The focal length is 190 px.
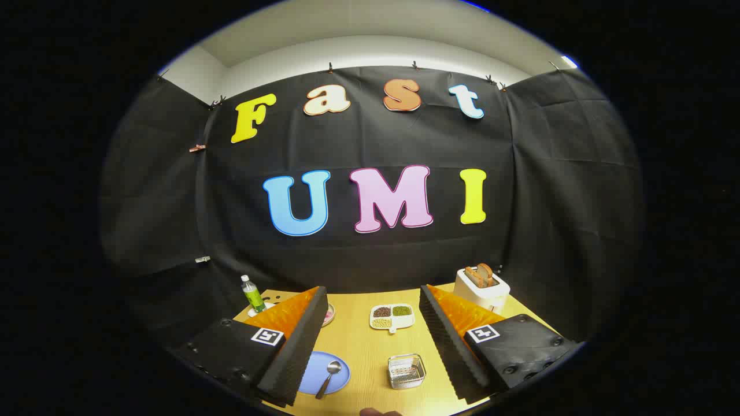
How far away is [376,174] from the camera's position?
762 mm

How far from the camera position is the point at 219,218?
2.504 feet

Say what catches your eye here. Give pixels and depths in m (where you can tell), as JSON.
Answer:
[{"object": "pale wooden tabletop", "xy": [364, 352], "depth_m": 0.410}, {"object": "shiny metal spoon", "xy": [332, 370]}, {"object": "small square wire cutlery holder", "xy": [407, 371]}, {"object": "green label", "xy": [252, 293], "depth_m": 0.562}]

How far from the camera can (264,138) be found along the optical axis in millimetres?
719

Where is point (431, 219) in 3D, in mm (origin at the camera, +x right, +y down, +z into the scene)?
(248, 20, 796)

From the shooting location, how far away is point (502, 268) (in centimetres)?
87.7

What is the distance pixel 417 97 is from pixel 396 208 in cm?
62.0

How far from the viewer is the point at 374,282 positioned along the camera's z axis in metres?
0.826

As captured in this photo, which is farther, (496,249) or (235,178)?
(496,249)

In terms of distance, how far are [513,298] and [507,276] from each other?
0.323m

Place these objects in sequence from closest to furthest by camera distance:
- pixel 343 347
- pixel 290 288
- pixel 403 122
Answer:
pixel 343 347 → pixel 403 122 → pixel 290 288

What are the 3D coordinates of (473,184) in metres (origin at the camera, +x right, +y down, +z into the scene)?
(0.461, -0.166, 0.783)

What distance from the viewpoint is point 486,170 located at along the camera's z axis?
0.776m

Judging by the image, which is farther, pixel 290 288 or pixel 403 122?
pixel 290 288

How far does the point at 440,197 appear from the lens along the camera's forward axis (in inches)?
30.90

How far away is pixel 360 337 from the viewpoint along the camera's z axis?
0.486 m

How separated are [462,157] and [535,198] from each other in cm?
47.0

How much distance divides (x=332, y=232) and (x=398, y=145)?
1.671ft
